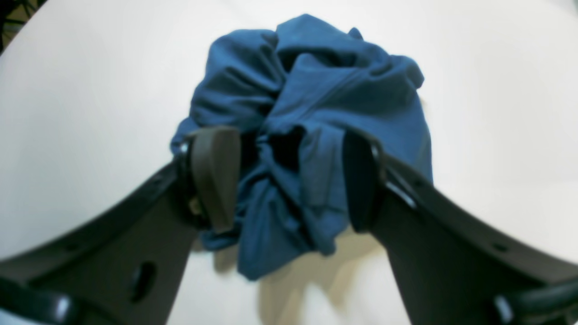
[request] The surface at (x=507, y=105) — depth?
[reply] roughly 26.4 cm
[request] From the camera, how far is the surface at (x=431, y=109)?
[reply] roughly 26.4 cm
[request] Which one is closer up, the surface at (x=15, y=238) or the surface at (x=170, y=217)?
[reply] the surface at (x=170, y=217)
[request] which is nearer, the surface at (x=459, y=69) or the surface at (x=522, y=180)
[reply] the surface at (x=522, y=180)
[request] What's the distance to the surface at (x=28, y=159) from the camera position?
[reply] roughly 25.5 cm
